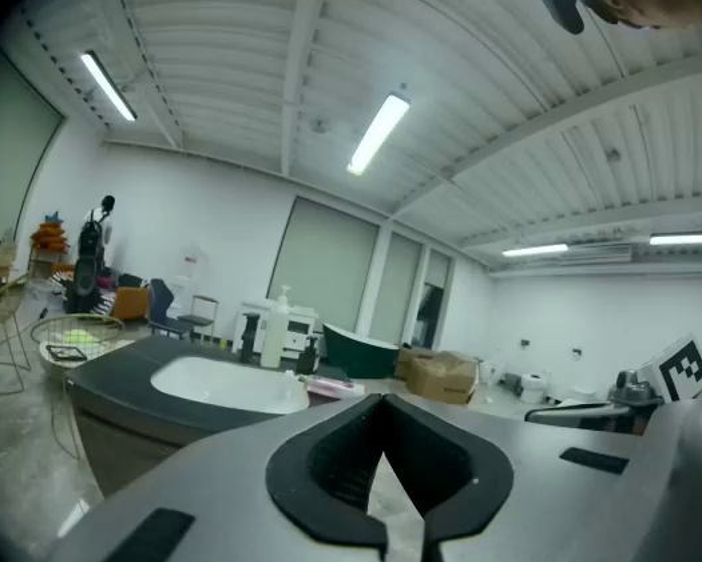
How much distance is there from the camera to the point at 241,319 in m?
2.44

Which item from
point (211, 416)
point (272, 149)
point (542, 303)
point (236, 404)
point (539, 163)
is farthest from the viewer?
point (542, 303)

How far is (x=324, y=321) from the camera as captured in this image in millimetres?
3400

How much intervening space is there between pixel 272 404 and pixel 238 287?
2.91 metres

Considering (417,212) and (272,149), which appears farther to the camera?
(417,212)

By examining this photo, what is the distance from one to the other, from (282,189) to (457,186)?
2679mm

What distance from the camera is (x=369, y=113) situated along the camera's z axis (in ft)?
5.77

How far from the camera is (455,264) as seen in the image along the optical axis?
4105mm

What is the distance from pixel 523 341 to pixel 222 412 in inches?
198.03

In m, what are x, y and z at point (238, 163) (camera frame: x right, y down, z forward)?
(-1.787, -1.836, 2.823)

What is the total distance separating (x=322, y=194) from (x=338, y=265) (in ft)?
4.21

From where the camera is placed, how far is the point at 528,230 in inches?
98.25

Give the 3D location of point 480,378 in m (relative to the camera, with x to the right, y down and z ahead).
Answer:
(2.590, 1.958, 3.307)

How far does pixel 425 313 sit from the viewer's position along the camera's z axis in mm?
4047

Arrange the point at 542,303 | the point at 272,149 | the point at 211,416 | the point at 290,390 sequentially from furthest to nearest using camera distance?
the point at 542,303 → the point at 272,149 → the point at 290,390 → the point at 211,416

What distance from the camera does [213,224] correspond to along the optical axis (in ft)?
9.37

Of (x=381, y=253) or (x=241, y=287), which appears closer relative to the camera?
(x=241, y=287)

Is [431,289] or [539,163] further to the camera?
[431,289]

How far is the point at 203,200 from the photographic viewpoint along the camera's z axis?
2808mm

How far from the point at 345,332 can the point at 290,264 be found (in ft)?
4.62

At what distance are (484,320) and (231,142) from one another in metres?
6.24

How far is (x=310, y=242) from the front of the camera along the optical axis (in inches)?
133.83

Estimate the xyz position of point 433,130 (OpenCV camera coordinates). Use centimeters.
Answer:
(80.2, -157.5, 173.0)
